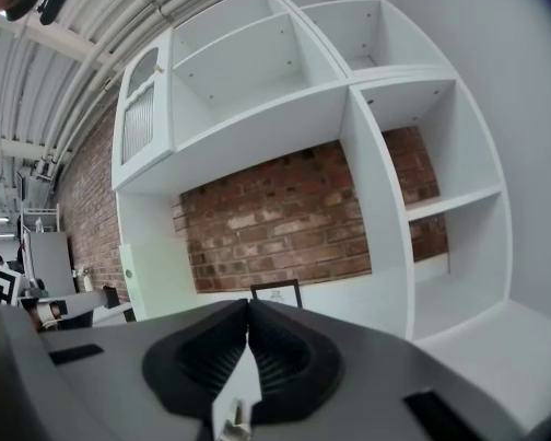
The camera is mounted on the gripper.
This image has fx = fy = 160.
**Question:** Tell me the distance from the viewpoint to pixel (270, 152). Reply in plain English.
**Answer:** Seen from the camera, pixel (270, 152) lies at a depth of 19.1 in.

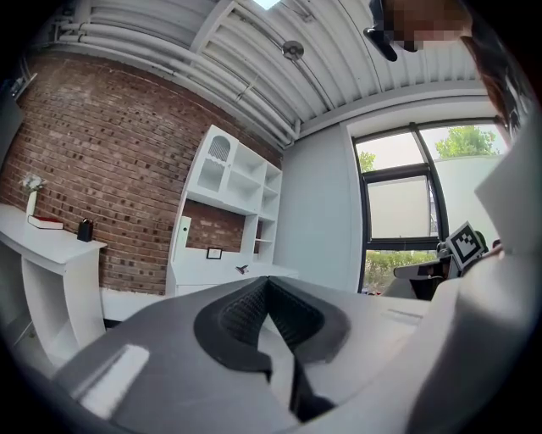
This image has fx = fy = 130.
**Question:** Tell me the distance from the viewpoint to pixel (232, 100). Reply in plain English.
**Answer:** Seen from the camera, pixel (232, 100) lies at a depth of 49.0 in.

